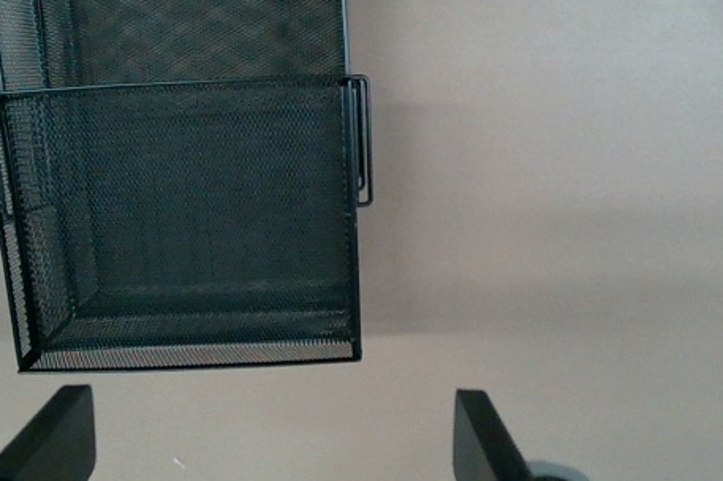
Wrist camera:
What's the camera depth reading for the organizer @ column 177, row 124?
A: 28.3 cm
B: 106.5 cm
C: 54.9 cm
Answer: C: 54.9 cm
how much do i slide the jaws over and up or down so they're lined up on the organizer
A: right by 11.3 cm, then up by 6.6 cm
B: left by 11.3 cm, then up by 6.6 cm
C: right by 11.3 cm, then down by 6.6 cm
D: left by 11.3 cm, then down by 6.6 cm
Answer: B: left by 11.3 cm, then up by 6.6 cm
